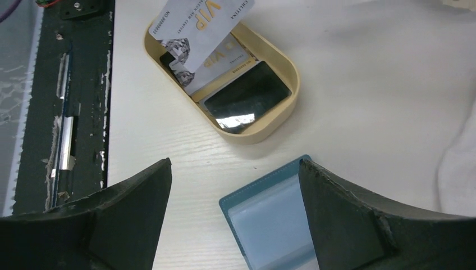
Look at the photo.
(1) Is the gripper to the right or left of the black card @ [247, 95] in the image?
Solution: Left
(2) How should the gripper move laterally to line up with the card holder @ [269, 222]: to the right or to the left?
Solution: Right
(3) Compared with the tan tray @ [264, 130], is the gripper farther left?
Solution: Yes
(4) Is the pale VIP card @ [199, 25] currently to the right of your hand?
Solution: No
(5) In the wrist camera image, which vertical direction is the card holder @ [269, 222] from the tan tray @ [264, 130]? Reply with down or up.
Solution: Down
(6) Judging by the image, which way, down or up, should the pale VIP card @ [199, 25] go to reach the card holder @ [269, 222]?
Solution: Down
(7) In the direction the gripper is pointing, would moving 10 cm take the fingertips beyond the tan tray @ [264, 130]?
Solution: Yes
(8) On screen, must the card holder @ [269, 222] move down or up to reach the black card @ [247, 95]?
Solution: Up
